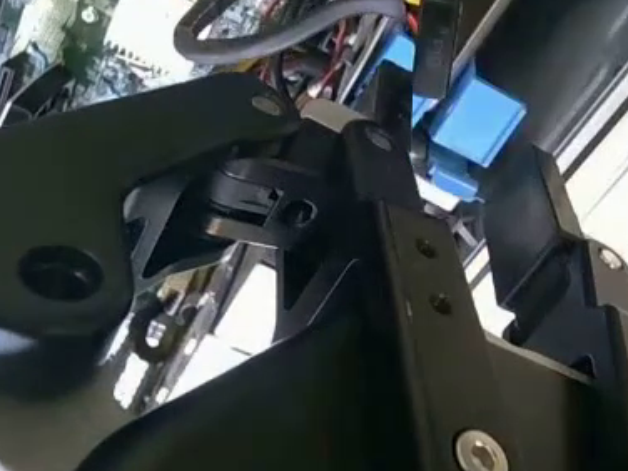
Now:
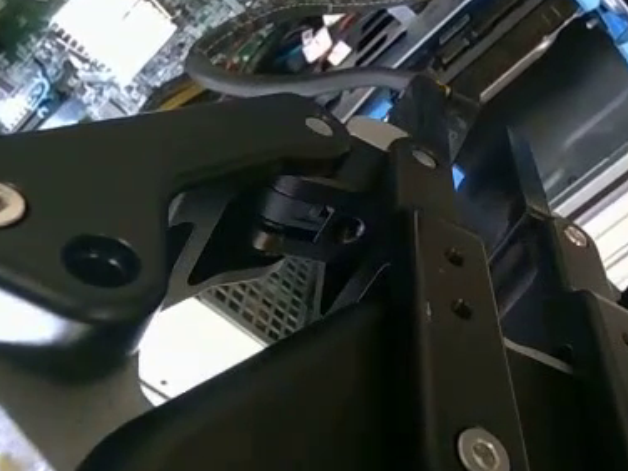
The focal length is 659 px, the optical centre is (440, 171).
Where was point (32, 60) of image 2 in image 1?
[102, 80]
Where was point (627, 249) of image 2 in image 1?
out of view
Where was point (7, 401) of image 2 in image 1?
on the gripper
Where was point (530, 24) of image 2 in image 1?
out of view
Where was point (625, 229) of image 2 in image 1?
out of view
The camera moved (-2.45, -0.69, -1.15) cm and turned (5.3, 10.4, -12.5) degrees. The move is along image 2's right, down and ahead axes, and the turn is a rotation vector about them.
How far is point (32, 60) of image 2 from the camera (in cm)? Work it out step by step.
Match in image 1: (102, 80)
Lens distortion: small
Corrected for the turn = (102, 80) rotated by (-5.3, -10.4, 12.5) degrees = (-34, 42)
Disparity in x = -34 - 32 = -66 px
Pixels from centre = -34 - 440 = -474 px
Depth = (focal length * move right - pixels from centre * move ahead) / disparity = (659 * (-2.45) - (-474) * (-1.15)) / (-66) = (-1614.55 - 545.1) / (-66) = -2159.65 / (-66) = 32.7 cm
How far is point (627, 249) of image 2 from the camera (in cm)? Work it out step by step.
Match in image 1: out of view, so can't triangulate
Estimated depth ≈ 43.6 cm
